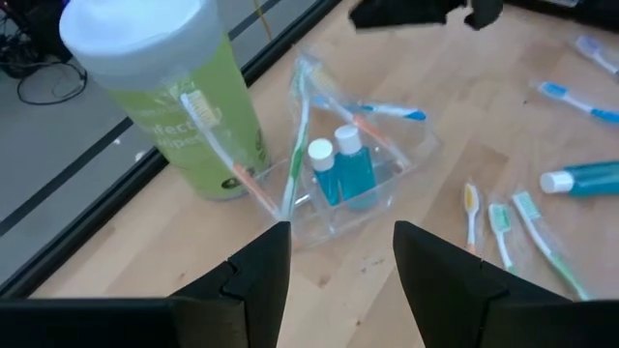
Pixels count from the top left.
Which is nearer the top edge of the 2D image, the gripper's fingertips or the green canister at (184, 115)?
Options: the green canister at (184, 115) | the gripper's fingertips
the green canister at (184, 115)
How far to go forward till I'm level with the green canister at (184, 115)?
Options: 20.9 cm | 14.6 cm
14.6 cm
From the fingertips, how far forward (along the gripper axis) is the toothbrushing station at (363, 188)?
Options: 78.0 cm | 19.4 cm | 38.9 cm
19.4 cm
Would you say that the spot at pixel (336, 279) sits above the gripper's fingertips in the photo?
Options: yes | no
no
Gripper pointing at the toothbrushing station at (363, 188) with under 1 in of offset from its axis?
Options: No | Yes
No
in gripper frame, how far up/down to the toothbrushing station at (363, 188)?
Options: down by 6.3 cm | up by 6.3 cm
down by 6.3 cm
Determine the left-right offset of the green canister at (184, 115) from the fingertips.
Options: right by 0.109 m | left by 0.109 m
left by 0.109 m
